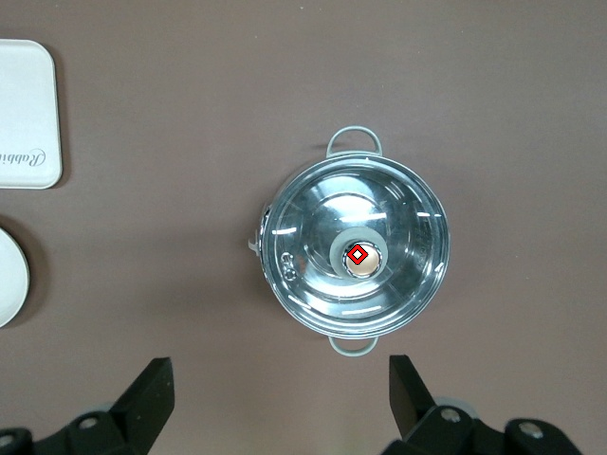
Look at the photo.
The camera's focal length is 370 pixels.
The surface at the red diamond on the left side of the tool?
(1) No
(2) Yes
(1) No
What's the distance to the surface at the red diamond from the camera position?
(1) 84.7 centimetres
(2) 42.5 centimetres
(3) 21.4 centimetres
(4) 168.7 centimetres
(2) 42.5 centimetres
